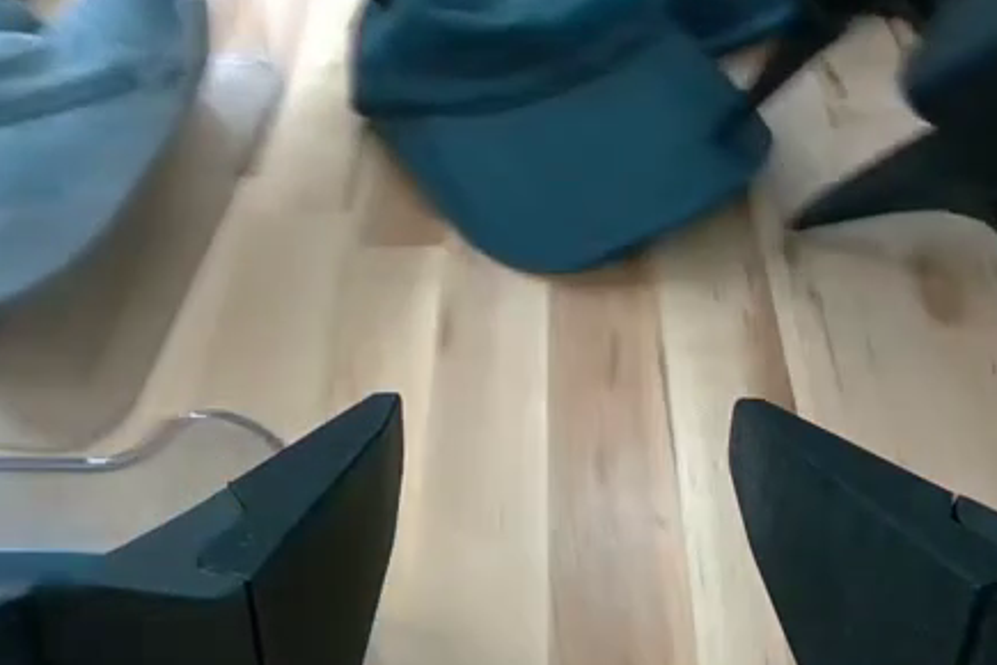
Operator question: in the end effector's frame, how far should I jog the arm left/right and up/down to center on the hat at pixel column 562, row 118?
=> right 0.9 centimeters and up 2.4 centimeters
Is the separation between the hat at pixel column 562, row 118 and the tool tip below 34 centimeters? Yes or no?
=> yes
